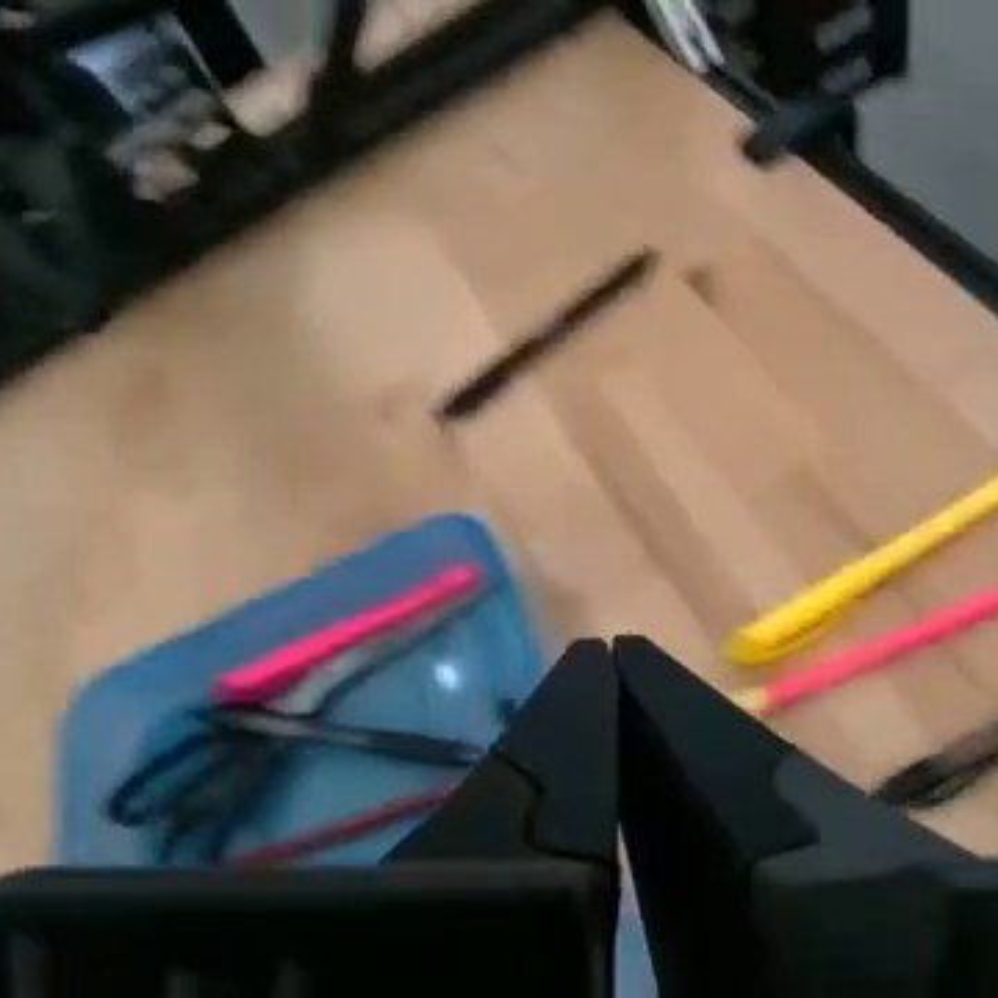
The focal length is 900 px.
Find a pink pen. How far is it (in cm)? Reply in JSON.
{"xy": [253, 683], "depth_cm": 40.7}
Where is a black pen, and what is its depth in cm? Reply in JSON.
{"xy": [932, 780], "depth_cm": 30.6}
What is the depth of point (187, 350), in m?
0.57
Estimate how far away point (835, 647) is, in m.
0.34
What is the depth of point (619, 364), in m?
0.45
